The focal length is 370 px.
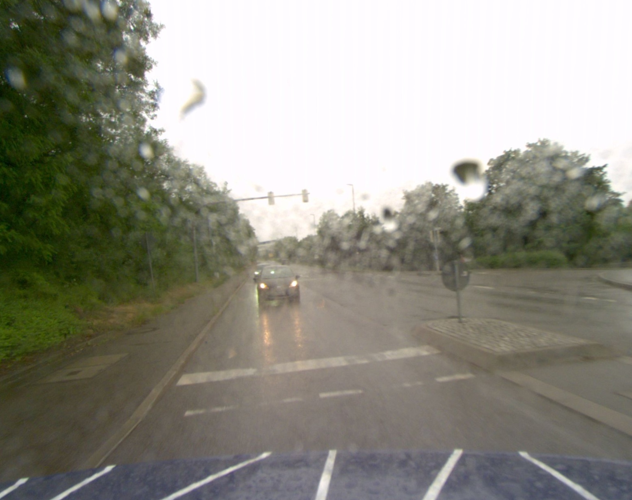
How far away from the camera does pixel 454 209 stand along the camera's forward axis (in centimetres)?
5088

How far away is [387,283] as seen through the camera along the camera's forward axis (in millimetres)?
21719

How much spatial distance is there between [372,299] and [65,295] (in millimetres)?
10000

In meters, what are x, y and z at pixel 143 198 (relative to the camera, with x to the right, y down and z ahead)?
(-9.80, -2.90, 21.97)

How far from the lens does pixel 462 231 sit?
153 ft

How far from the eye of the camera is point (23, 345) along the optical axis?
686 cm

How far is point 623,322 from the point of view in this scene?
7723mm

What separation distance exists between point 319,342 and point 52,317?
6.15m

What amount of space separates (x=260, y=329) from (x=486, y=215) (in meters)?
39.0

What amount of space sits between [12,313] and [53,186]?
3406 mm

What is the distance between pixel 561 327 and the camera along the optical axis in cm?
745

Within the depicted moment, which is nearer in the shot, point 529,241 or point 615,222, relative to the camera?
point 529,241

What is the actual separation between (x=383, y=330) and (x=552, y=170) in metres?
38.0

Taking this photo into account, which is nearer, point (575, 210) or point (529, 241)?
point (575, 210)

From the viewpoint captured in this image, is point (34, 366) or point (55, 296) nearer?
point (34, 366)

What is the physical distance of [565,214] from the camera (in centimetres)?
3375

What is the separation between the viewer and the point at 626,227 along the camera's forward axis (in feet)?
130

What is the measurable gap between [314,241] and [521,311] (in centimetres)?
6956

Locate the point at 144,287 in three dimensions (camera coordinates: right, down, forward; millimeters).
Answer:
(-7173, 1628, 16075)

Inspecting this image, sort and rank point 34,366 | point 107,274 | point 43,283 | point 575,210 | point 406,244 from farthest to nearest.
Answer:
point 406,244, point 575,210, point 107,274, point 43,283, point 34,366

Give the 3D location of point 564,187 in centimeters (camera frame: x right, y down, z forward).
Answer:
(2528, -627, 3657)

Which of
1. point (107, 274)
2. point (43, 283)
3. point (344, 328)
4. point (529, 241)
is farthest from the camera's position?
point (529, 241)

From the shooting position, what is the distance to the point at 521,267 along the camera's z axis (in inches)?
1314
